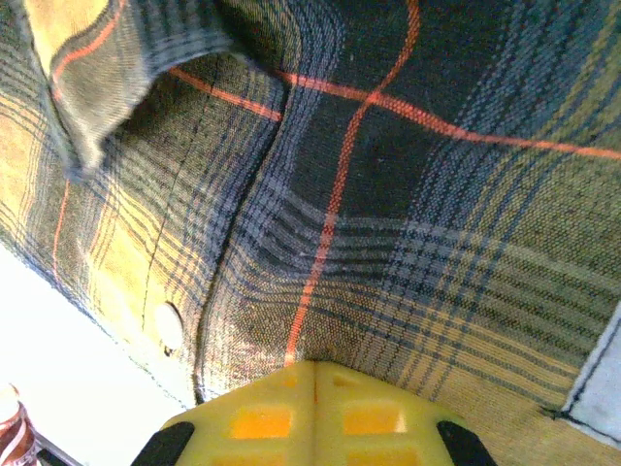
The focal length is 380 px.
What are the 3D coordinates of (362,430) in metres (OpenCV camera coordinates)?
(0.010, 0.036, 0.072)

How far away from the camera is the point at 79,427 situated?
14.88 inches

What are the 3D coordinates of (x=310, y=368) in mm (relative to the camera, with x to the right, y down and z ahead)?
(0, 29, 85)

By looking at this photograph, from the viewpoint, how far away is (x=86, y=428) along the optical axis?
366mm

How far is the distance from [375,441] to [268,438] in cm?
1.7

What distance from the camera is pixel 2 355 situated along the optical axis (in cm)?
43.5

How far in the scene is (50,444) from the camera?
1.529 ft

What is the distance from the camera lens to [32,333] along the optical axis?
0.35 meters

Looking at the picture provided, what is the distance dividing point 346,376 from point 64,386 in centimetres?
38.5

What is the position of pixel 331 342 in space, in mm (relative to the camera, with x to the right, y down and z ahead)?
(5, 24, 87)

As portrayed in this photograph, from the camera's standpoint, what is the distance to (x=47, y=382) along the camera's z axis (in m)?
0.38

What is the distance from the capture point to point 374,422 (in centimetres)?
7.2

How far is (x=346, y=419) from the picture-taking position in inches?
2.73

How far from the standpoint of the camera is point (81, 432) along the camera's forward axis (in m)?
0.38
